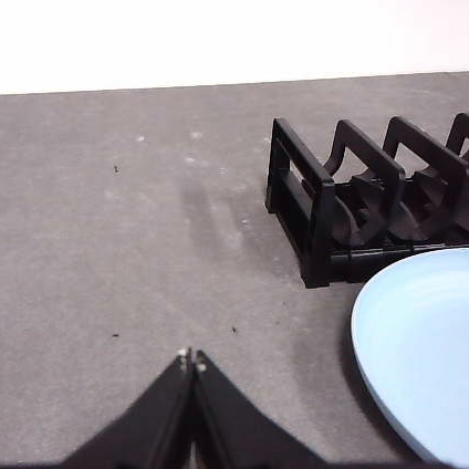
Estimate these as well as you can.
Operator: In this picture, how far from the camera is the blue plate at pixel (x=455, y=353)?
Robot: 290 millimeters
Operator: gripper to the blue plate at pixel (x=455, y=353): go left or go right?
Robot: right
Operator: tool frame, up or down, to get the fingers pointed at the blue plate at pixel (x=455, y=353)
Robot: down
